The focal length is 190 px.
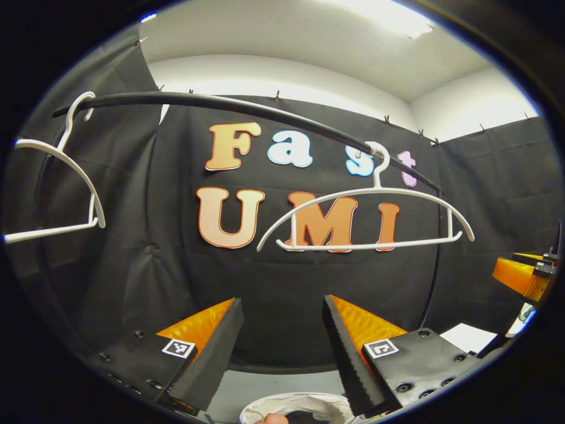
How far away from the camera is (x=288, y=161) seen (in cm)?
87.4

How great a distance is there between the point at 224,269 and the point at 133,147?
76.3cm

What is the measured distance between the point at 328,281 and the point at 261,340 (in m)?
0.52

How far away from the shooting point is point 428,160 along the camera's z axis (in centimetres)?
90.8

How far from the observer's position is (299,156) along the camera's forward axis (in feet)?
2.89

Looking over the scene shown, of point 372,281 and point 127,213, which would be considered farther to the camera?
point 372,281

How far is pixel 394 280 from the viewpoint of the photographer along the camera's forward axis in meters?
0.82

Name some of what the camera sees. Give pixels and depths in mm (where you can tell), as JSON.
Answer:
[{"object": "black rail", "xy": [272, 112], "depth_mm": 186}, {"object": "white laundry hamper", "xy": [295, 405]}]

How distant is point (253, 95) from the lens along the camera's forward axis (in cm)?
89.1

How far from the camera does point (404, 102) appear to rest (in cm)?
142.5

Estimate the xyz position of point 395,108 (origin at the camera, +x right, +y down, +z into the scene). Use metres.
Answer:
(1.144, -1.200, 1.381)

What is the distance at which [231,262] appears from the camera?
32.06 inches

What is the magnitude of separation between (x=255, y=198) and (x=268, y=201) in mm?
65

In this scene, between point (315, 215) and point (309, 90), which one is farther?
point (309, 90)

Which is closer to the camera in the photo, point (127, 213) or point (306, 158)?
point (127, 213)

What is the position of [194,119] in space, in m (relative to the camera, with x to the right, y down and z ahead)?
(-0.457, -0.546, 0.793)

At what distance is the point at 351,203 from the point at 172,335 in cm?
90.4

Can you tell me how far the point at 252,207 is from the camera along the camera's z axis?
84.5 centimetres
